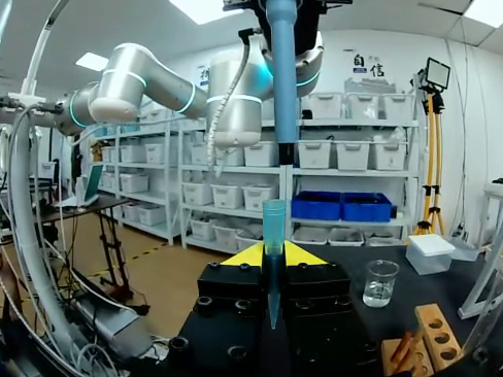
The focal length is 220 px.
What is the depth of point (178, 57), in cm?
289.8
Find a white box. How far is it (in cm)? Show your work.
Position in the image: (351, 152)
Edges: (353, 141), (353, 169)
Span in pixels = 169 − 141 = 28 px
Actual span ≈ 22.2 cm
Depth = focal length × actual span / span in pixels = 220 × 22.2 / 28 = 174.4 cm
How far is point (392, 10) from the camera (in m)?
1.63
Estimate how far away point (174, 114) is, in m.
2.26
